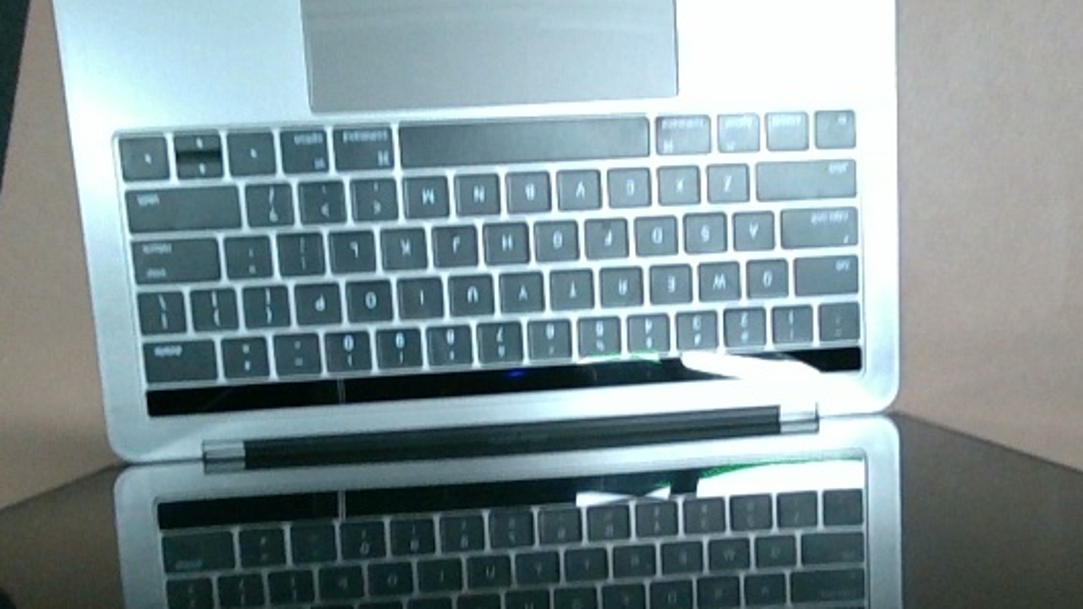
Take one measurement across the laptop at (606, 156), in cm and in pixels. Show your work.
True size ≈ 30.1 cm
Endpoints: (75, 163), (895, 153)
Apparent size = √((895 − 75)² + (163 − 153)²) = 820 px
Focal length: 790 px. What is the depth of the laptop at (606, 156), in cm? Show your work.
Distance from the camera = focal length × true size ÷ apparent size = 790 × 30.1 ÷ 820 = 29.0 cm
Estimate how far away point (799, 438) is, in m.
0.285
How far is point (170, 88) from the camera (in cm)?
27.8
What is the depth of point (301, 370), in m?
0.293
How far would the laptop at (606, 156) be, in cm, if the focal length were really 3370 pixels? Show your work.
Distance from the camera = focal length × true size ÷ apparent size = 3370 × 30.1 ÷ 820 = 123.7 cm
